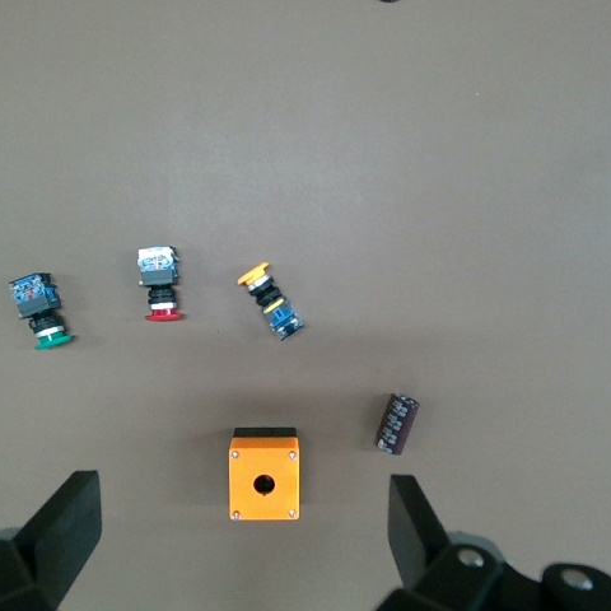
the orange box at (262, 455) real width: 71 mm.
